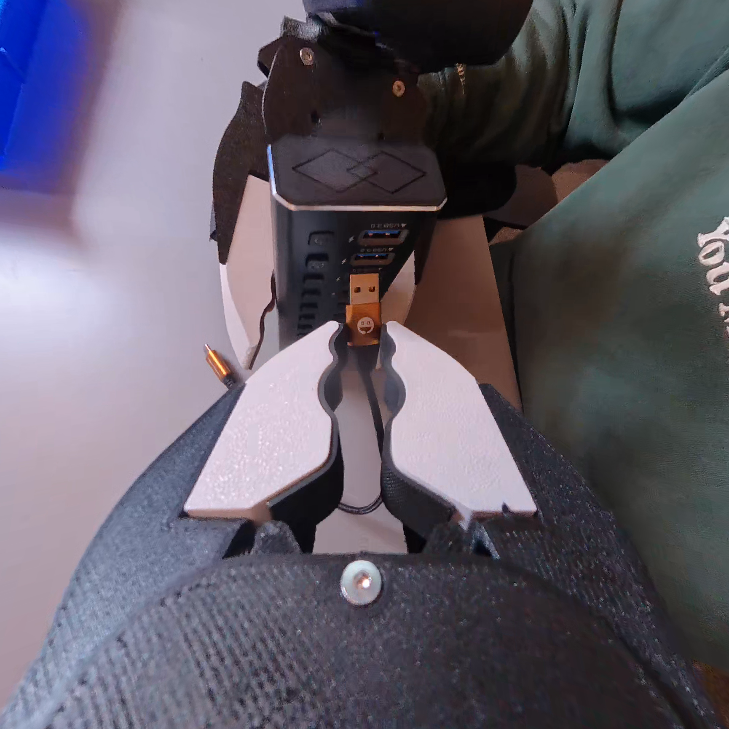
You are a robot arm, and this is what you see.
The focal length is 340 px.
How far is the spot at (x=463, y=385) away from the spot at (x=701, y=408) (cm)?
18.1
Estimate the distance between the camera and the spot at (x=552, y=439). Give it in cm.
27.1
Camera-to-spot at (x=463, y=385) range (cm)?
9.5
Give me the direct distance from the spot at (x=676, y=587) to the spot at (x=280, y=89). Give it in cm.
32.0
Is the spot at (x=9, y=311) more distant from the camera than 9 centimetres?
yes
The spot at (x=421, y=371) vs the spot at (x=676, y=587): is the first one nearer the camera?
yes
